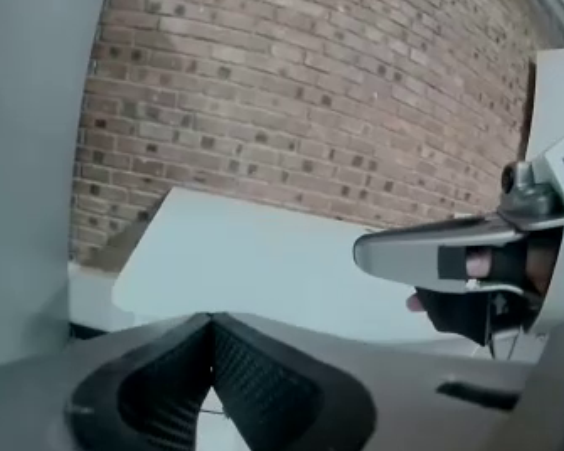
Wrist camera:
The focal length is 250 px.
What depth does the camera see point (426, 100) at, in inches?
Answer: About 39 in.
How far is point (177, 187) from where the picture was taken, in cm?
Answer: About 79 cm.
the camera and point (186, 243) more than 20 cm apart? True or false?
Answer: True.
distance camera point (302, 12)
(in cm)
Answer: About 71 cm.
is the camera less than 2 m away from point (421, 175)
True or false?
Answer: True.
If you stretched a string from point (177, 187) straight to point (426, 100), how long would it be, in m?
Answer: About 1.06 m.
